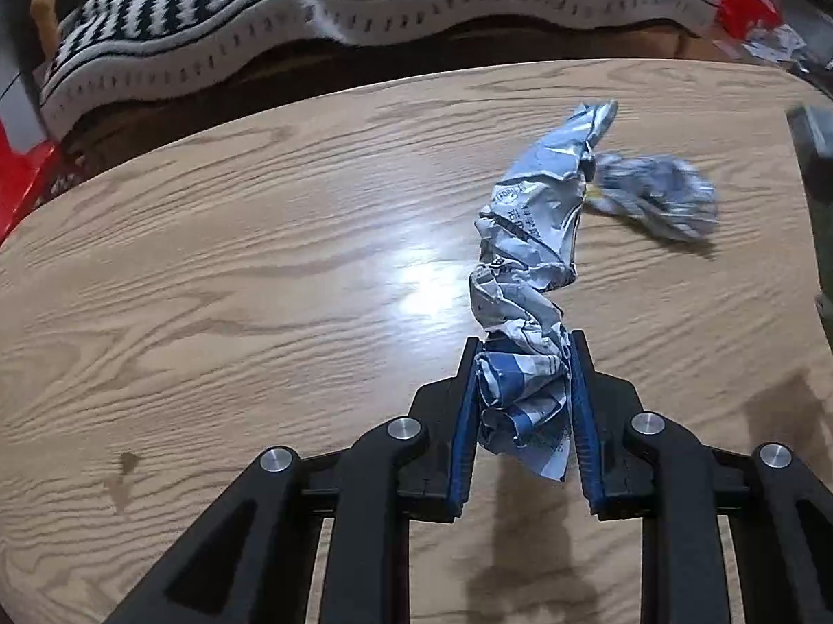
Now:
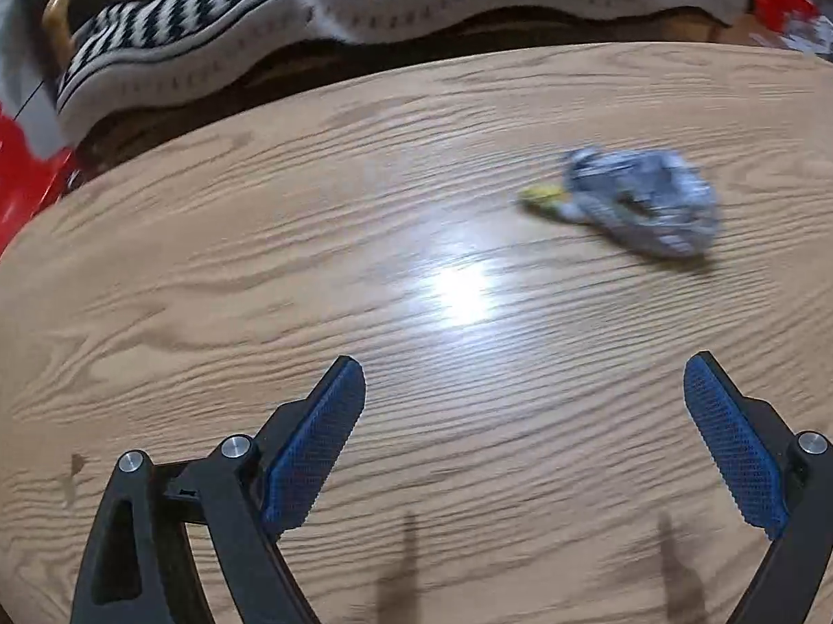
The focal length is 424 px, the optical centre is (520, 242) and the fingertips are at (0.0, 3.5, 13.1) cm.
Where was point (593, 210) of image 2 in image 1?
[623, 204]
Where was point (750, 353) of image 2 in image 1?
[749, 314]
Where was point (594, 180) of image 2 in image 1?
[622, 179]
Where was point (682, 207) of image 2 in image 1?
[691, 202]
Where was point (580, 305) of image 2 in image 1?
[618, 278]
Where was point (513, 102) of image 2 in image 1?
[537, 110]
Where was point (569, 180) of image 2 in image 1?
[601, 180]
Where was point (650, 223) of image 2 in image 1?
[666, 214]
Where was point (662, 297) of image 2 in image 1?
[679, 272]
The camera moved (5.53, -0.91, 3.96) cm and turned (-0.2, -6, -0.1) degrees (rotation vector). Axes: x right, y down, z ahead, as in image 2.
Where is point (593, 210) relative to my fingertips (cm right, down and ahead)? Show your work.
Same point in image 1: (623, 204)
Lens distortion: small
Without the rotation = (623, 204) rotated by (0.2, 6, 0.1) degrees = (672, 201)
Disparity in x = 672 - 593 = 79 px
Pixels from centre = 672 - 520 = 152 px
Depth = (focal length * move right - pixels from centre * move ahead) / disparity = (424 * 5.53 - 152 * 3.96) / 79 = (2344.72 - 601.92) / 79 = 1742.8 / 79 = 22.1 cm
Right of the camera = (x - centre x) * depth / focal length = (593 - 520) * 22.1 / 424 = 3.8 cm
Down from the camera = (y - centre y) * depth / focal length = (210 - 242) * 22.1 / 424 = -1.7 cm
Offset = (right, down, depth) - fingertips = (3.8, -1.7, 22.1) - (0.0, 3.5, 13.1) = (3.8, -5.2, 9.0) cm
Between the fingers? no
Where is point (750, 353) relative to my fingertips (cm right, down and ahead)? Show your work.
Same point in image 1: (749, 314)
Lens distortion: too large to triangulate
Depth by eye ≈ 18.4 cm
Right of the camera ≈ 11.5 cm
Down from the camera ≈ 5.5 cm
Offset = (right, down, depth) - fingertips = (11.5, 5.5, 18.4) - (0.0, 3.5, 13.1) = (11.5, 2.0, 5.3) cm
Between the fingers? no
